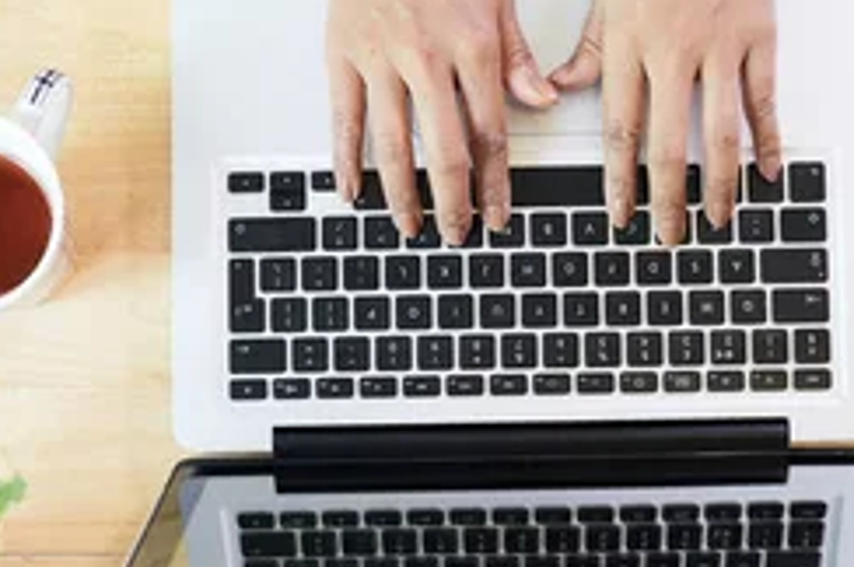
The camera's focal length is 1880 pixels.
Operator: Can you estimate how long the laptop keyboard near (526, 295) is? Give it in mm.
Robot: 271 mm
Operator: The laptop near (537, 547) and the silver laptop near (533, 278): distance? Give it in mm.
Robot: 143 mm
